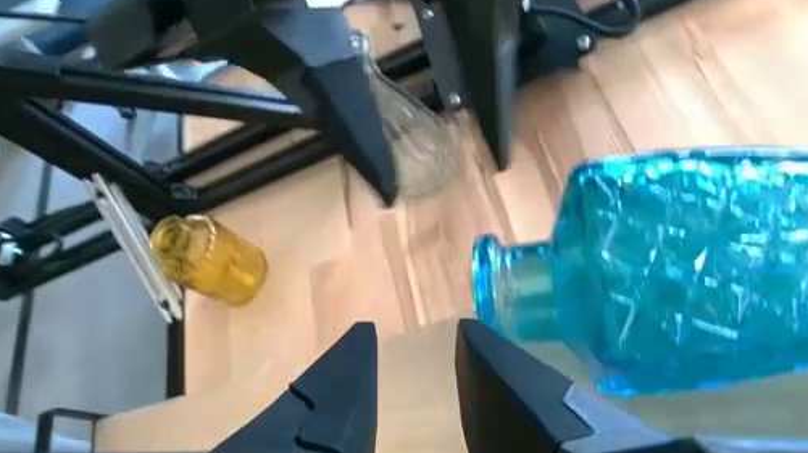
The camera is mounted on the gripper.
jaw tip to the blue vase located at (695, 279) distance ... 3.6 inches
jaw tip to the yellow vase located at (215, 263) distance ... 13.9 inches
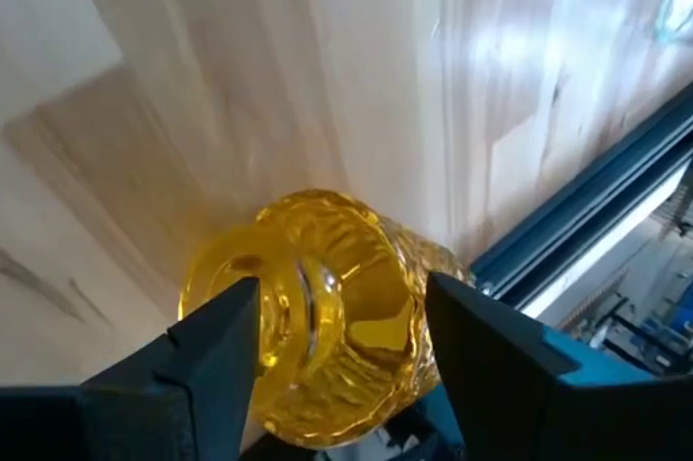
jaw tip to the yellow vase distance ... 0.5 inches
